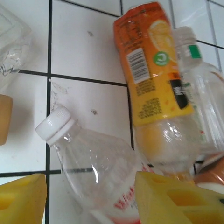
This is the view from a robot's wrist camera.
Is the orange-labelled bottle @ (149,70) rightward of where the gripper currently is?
yes

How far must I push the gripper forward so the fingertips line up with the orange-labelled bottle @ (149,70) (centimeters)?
11.7 cm

